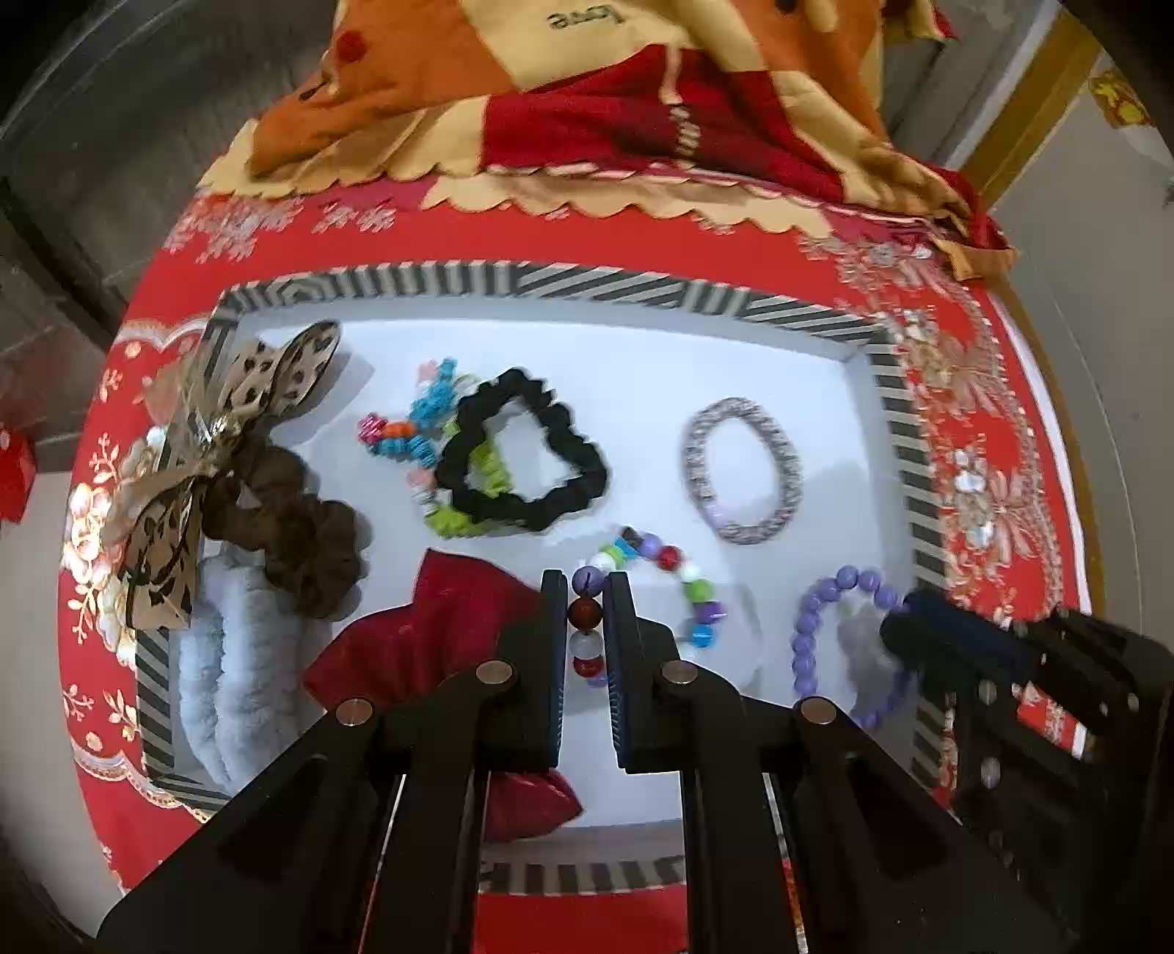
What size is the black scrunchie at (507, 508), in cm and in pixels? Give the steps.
Physical size ≈ 5.7 cm
Edge pixels: (466, 396), (555, 519)
Size in pixels = √((555 - 466)² + (519 - 396)²) = 152 px
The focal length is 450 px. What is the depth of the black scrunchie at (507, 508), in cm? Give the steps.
Depth = focal length × physical size / size in pixels = 450 × 5.7 / 152 = 16.9 cm
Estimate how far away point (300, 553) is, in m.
0.14
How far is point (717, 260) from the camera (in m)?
0.23
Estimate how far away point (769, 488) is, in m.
0.19
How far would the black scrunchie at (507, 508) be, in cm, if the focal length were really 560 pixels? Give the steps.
Depth = focal length × physical size / size in pixels = 560 × 5.7 / 152 = 21.0 cm
